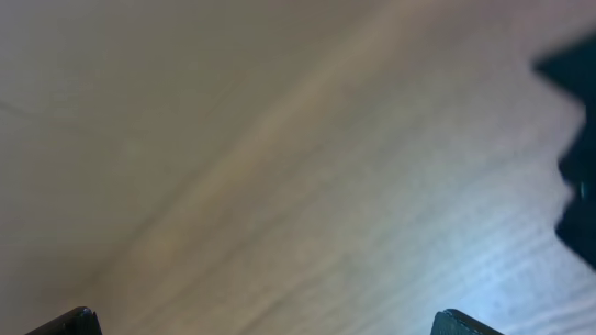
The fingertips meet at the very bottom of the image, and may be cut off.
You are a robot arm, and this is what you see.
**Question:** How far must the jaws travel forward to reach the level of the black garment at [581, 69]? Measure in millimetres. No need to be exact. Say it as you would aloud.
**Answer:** two hundred forty-one millimetres

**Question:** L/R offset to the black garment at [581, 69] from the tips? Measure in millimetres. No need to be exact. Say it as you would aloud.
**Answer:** right: two hundred sixty-one millimetres

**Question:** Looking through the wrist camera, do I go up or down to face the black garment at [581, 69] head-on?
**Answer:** up

